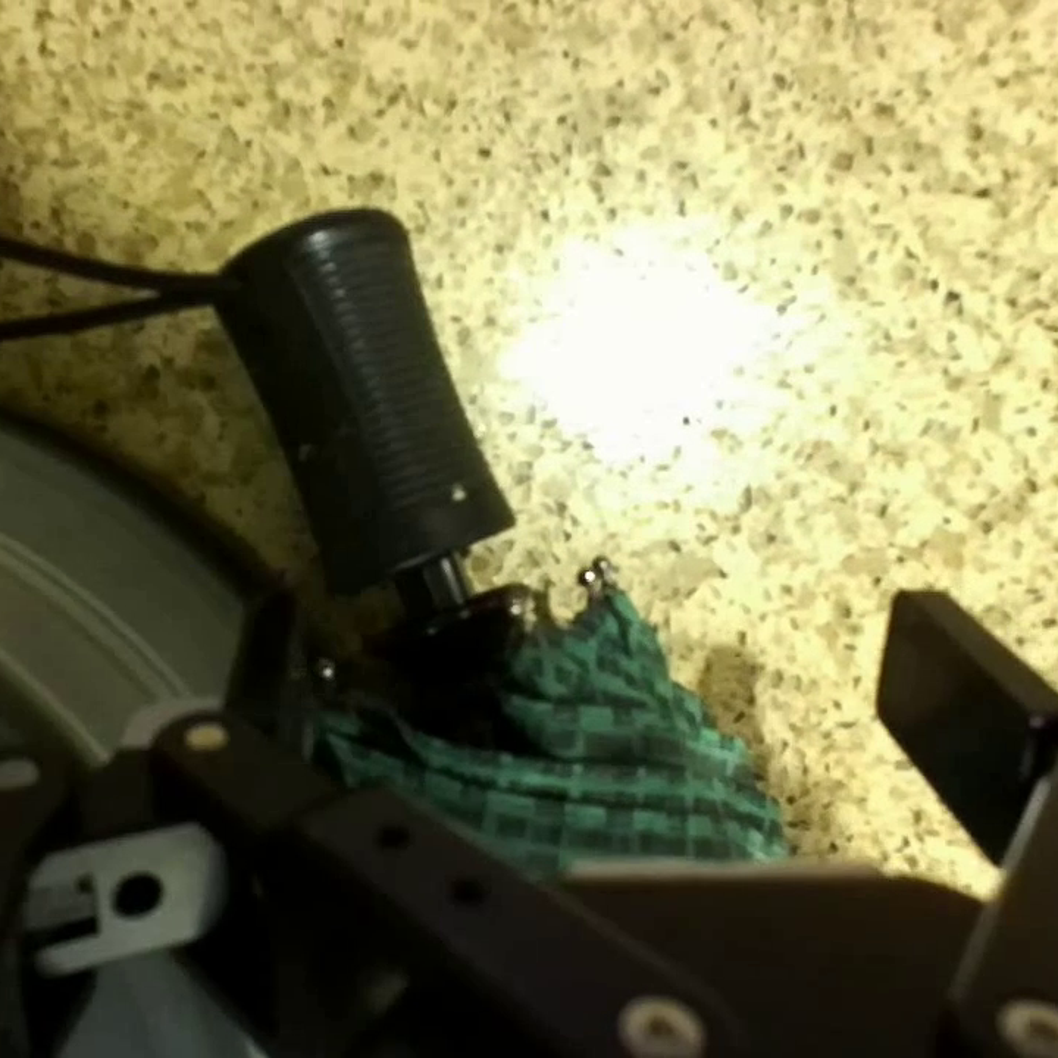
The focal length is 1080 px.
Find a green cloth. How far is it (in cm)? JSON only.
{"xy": [634, 783], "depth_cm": 16.7}
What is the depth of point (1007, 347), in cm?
20.9
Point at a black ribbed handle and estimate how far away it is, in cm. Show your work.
Location: (326, 310)
Edge pixels: (293, 224), (426, 560)
Span in pixels = √((426 - 293)² + (560 - 224)²) = 361 px
Physical span ≈ 5.7 cm
Distance from the camera = focal length × physical span / span in pixels = 1080 × 5.7 / 361 = 17.1 cm
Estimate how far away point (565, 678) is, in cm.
17.4
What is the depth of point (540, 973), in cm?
7.4
